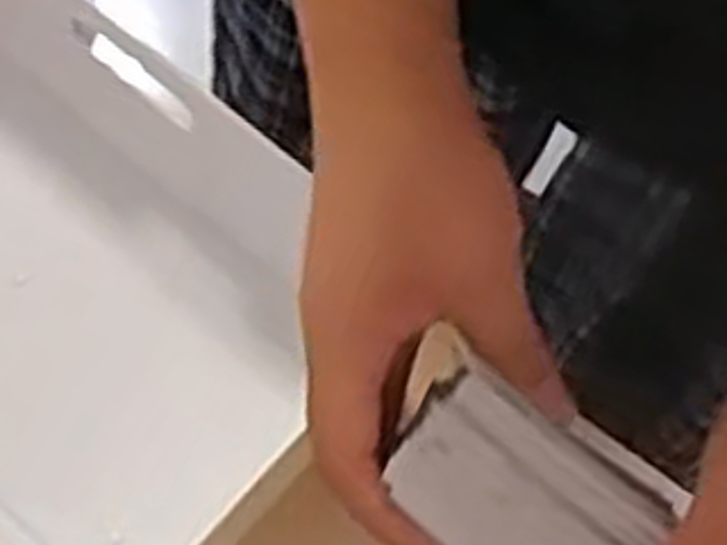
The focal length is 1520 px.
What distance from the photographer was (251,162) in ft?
2.040

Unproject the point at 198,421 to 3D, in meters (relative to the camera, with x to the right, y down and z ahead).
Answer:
(-0.065, 0.058, 0.595)

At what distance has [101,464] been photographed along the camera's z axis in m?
0.590

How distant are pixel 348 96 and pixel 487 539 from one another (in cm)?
12.8

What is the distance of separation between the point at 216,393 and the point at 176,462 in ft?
0.102

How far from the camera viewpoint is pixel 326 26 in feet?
1.388

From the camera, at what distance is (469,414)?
0.415 m

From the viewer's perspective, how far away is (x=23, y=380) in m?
0.601

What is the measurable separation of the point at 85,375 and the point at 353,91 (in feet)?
0.747

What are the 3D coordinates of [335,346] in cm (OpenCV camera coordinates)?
(-0.8, 2.0, 42.2)

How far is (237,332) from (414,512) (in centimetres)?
20.1

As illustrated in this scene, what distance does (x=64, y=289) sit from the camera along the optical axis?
614 mm

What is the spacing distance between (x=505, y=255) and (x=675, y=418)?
0.336 metres

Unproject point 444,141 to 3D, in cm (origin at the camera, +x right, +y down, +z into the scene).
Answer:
(2.2, -3.6, 42.4)

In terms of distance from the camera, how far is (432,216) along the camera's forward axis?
16.65 inches

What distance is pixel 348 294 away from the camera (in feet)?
1.384

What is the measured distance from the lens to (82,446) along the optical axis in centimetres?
59.2
